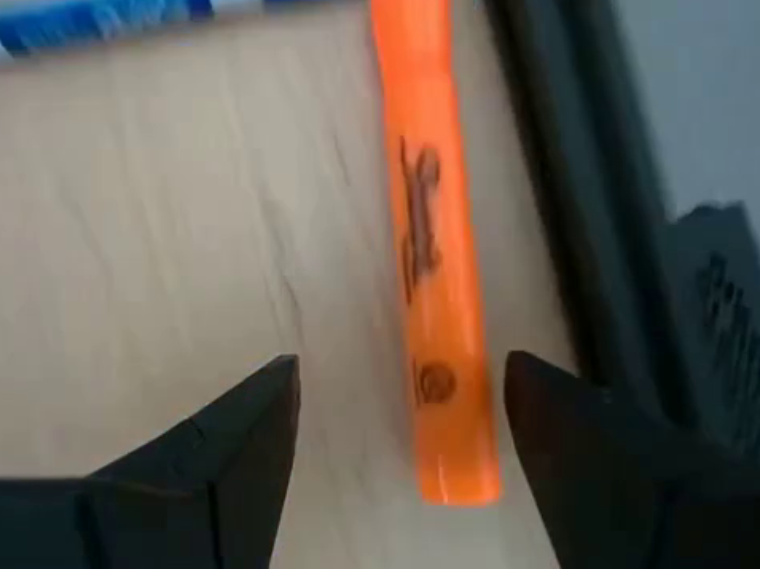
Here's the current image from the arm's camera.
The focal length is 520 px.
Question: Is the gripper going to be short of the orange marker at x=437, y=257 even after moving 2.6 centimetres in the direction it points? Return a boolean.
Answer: false

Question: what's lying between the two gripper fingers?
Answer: an orange marker-like stick

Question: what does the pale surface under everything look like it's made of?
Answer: wood, or a wood-look laminate

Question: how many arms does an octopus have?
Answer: An octopus has eight arms.

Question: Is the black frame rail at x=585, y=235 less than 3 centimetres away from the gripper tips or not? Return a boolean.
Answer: false

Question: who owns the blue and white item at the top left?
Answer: can't tell from the photo

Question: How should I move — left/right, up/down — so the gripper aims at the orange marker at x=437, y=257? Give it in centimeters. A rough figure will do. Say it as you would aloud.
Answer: right: one centimetre, up: two centimetres

